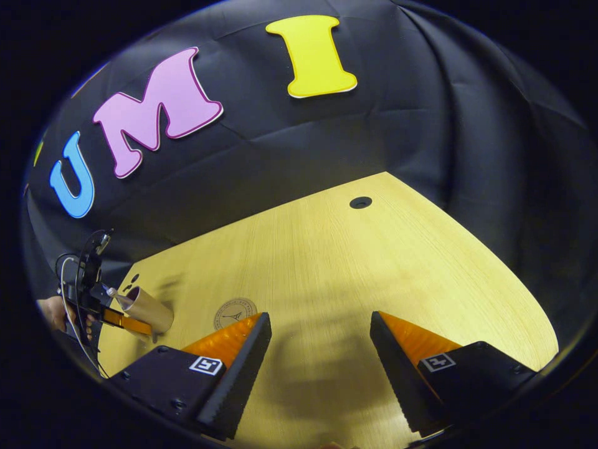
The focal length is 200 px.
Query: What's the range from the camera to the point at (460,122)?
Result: about 301 millimetres
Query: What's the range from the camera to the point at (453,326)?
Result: about 147 millimetres
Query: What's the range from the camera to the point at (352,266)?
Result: about 300 millimetres
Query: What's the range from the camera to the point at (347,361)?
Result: about 171 millimetres
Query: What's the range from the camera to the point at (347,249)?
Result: about 339 millimetres
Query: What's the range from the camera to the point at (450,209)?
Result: about 456 millimetres
